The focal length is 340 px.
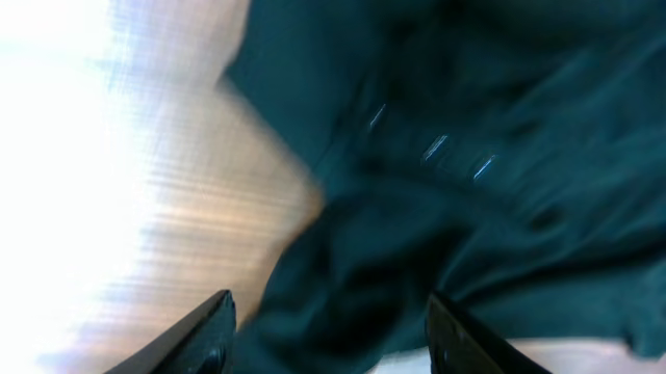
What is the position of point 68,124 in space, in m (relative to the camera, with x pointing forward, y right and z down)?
(0.142, -0.113, -0.027)

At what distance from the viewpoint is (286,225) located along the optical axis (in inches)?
7.66

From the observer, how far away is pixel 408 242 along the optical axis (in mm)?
226

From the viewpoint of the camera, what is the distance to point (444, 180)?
0.211 metres

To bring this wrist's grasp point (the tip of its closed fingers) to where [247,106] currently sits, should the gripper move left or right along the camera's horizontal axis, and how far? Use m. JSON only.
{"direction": "left", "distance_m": 0.040}

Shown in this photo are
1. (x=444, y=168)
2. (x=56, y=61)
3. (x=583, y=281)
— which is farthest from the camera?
(x=583, y=281)

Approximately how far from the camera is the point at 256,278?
0.205 meters

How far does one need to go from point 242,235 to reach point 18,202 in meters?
0.101

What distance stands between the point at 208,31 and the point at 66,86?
6.2cm

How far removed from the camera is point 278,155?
174mm

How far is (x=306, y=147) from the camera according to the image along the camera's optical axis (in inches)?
6.95

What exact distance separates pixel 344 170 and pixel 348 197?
18 millimetres

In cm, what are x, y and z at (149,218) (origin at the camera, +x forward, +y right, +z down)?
(17.1, -9.4, 1.6)

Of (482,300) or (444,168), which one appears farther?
(482,300)

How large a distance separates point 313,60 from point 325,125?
0.032 m

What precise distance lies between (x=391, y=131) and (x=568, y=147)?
0.134 m

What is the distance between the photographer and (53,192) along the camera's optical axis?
153mm

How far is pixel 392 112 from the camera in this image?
181 mm

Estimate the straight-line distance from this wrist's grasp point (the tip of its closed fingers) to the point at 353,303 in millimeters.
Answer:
146

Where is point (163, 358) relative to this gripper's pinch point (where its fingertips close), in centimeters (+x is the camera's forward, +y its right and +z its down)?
(-3.6, -2.9, -0.4)

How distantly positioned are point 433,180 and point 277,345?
0.498ft

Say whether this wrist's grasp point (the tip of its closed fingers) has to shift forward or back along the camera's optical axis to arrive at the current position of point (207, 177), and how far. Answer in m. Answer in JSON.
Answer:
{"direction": "forward", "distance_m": 0.074}

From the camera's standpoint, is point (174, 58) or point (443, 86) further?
point (443, 86)

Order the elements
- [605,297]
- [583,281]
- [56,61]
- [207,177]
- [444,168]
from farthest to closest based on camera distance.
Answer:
[605,297], [583,281], [444,168], [207,177], [56,61]

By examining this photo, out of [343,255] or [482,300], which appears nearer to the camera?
[343,255]

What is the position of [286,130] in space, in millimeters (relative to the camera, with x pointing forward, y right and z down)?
(170, -24, -29)

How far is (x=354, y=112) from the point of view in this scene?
17.5cm
